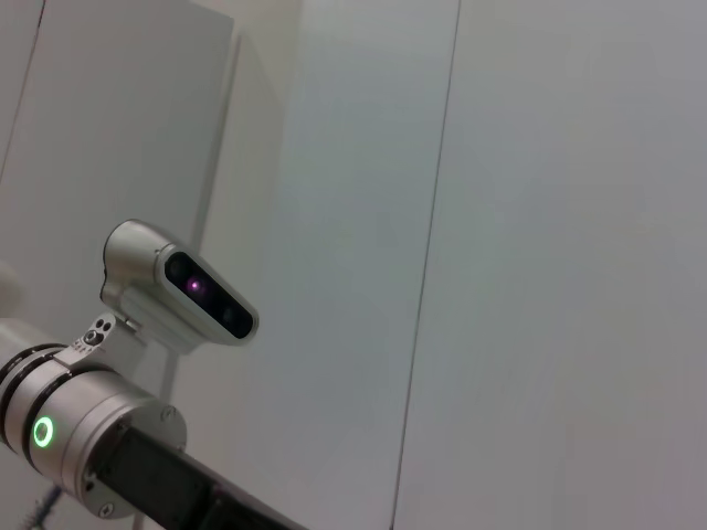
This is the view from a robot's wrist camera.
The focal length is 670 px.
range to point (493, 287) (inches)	21.7
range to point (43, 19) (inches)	42.5
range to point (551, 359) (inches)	19.4
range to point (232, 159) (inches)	42.7
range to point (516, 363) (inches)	20.4
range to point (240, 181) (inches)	40.9
